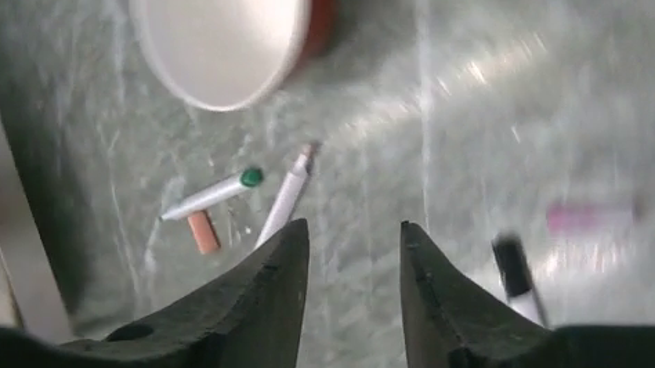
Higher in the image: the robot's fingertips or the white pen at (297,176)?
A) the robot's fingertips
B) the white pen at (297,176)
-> B
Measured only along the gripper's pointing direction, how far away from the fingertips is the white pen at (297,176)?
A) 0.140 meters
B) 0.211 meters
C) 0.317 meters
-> A
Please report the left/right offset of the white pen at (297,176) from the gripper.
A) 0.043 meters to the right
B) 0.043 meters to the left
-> B
